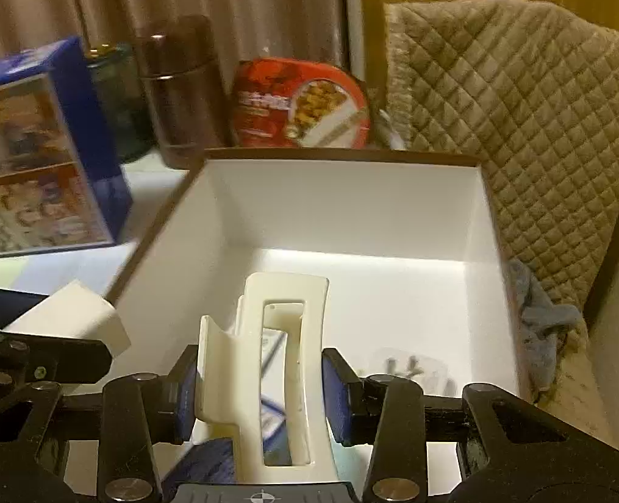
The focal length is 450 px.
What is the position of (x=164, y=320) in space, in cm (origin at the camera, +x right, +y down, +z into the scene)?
(-11.0, 5.3, 33.7)

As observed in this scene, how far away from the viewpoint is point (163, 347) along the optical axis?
1.101 ft

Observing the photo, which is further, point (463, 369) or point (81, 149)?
point (81, 149)

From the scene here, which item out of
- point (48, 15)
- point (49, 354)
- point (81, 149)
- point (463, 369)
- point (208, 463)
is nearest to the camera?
point (49, 354)

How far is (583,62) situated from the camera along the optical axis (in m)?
0.512

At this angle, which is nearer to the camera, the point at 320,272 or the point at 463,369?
the point at 463,369

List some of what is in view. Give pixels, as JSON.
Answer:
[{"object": "blue-and-white carton", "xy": [272, 376]}]

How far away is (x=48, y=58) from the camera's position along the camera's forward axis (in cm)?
34.8

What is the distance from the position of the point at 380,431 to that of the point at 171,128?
560 millimetres

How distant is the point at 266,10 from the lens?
1.268 metres

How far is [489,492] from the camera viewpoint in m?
0.056

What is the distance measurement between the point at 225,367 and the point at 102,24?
60.03 inches

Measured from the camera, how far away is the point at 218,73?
553 millimetres

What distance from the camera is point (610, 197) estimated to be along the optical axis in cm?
61.2

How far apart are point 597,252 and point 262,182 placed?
23.68 inches

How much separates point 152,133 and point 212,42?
0.178 meters

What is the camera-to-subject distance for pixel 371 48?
0.593m

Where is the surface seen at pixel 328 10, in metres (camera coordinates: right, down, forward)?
(0.074, -0.748, 1.287)
